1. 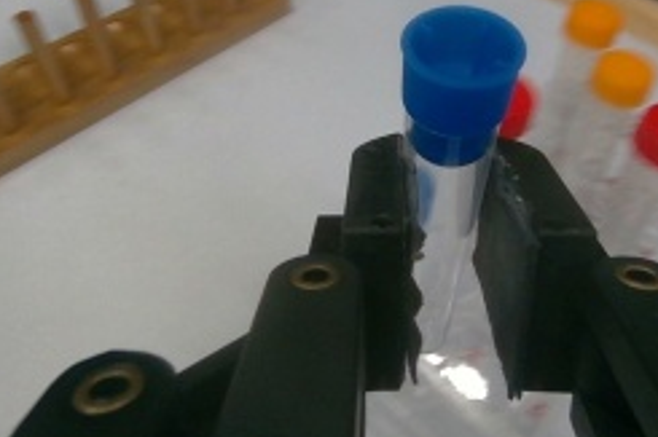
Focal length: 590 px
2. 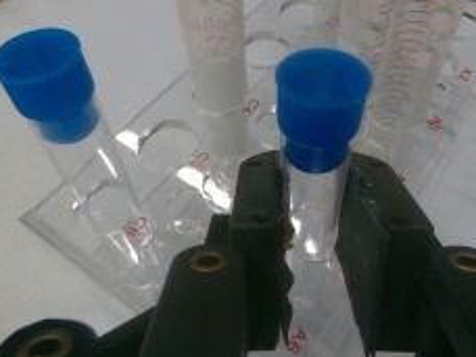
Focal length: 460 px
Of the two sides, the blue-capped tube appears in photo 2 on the left.
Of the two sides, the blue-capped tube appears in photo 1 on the right.
